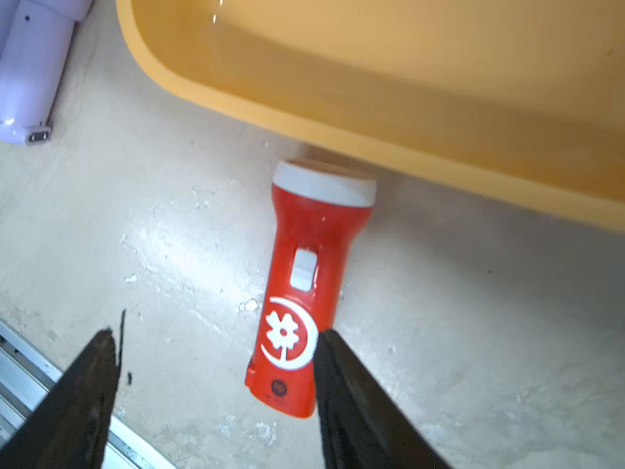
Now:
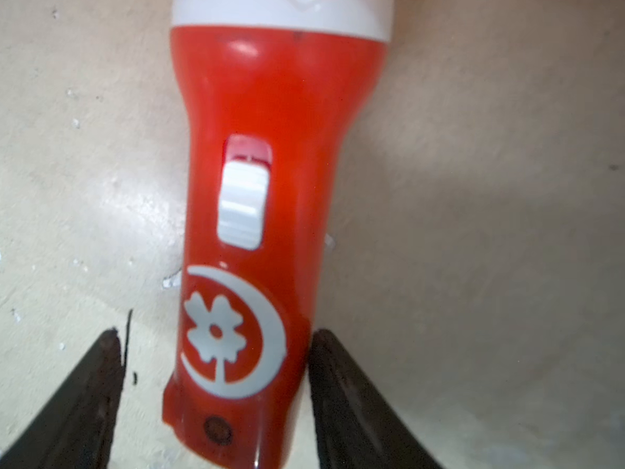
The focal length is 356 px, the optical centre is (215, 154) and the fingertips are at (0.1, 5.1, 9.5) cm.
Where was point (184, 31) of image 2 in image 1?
[279, 189]
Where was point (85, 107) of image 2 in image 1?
[204, 197]
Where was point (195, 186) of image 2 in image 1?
[277, 256]
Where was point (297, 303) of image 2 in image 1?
[325, 321]
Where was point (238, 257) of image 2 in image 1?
[299, 295]
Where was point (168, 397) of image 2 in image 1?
[249, 369]
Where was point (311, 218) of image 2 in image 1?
[335, 280]
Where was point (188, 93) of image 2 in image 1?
[279, 215]
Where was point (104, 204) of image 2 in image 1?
[208, 255]
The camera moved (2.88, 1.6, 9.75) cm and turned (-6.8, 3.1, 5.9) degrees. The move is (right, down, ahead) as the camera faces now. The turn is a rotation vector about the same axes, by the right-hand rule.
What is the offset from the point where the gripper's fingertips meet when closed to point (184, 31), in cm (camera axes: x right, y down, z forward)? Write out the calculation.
Match in image 1: (279, 189)
Lens distortion: small, but non-square pixels can throw off triangulation
Depth by eye ≈ 7.6 cm
Right of the camera ≈ -0.7 cm
Down from the camera ≈ -2.4 cm
From the fingertips = (right, down, depth) - fingertips = (-0.7, -2.4, 7.6) - (0.1, 5.1, 9.5) = (-0.8, -7.5, -1.9) cm
Would the fingertips close on that exact spot? no
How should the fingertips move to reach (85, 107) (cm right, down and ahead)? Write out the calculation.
Match in image 1: (204, 197)
Lens distortion: small
With the camera's turn undone = (204, 197) rotated by (6.8, -3.1, -5.9) degrees = (187, 157)
Disparity in x = 187 - 85 = 102 px
Pixels from centre = 187 - 215 = -28 px
Depth = (focal length · move right - pixels from centre · move ahead) / disparity = (356 · 2.88 - (-28) · 9.75) / 102 = (1025.28 - (-273)) / 102 = 1298.28 / 102 = 12.7 cm
Right of the camera = (x - centre x) · depth / focal length = (85 - 215) · 12.7 / 356 = -4.6 cm
Down from the camera = (y - centre y) · depth / focal length = (107 - 154) · 12.7 / 356 = -1.7 cm
From the fingertips = (right, down, depth) - fingertips = (-4.6, -1.7, 12.7) - (0.1, 5.1, 9.5) = (-4.7, -6.8, 3.2) cm
Would the fingertips close on that exact spot? no
